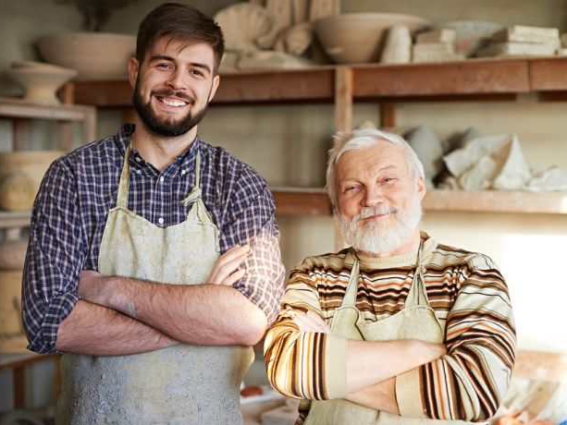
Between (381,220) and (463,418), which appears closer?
(463,418)

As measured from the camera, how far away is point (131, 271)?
148 cm

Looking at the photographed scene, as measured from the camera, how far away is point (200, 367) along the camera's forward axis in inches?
57.4

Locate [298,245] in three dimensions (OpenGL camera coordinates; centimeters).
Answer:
(8, -18, -346)

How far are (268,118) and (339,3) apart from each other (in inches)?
29.1

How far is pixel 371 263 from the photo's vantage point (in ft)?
4.92

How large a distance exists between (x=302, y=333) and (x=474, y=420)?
0.39 metres

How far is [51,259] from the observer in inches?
53.5

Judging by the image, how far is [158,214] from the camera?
1.50 meters

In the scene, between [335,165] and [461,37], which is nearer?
[335,165]

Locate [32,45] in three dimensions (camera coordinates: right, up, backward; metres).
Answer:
(-1.48, 0.98, -3.58)

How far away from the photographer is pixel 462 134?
3.04m

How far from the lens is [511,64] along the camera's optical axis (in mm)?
2456

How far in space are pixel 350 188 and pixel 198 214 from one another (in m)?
0.38

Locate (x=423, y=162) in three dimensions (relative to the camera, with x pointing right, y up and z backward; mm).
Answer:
(621, 224, -2745)

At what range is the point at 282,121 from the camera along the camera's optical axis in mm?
3499

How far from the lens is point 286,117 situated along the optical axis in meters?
3.49

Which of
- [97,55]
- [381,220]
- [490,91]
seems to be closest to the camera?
[381,220]

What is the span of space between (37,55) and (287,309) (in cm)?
288

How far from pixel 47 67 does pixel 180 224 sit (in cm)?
198

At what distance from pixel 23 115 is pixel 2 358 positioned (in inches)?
46.7

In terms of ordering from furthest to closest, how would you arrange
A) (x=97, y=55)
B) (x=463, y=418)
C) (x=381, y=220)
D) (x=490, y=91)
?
(x=97, y=55) → (x=490, y=91) → (x=381, y=220) → (x=463, y=418)

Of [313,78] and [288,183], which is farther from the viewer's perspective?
[288,183]
